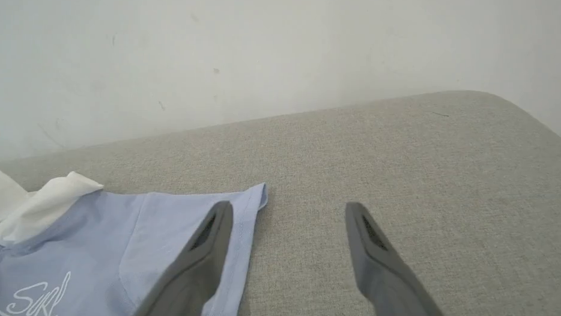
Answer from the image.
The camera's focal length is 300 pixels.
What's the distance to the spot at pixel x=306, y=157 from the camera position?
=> 34.1 centimeters
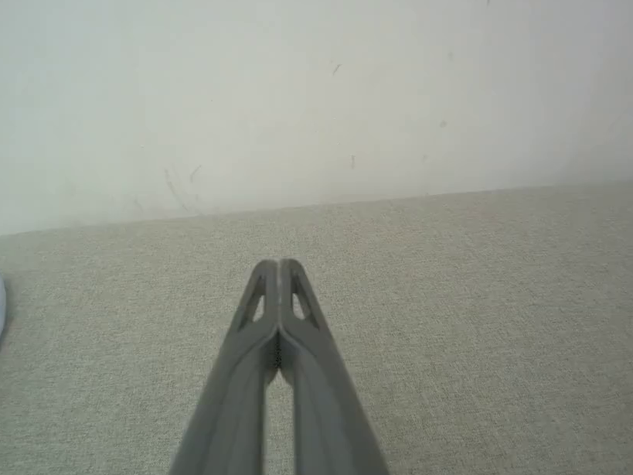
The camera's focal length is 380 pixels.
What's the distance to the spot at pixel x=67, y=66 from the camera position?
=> 42.1 centimeters
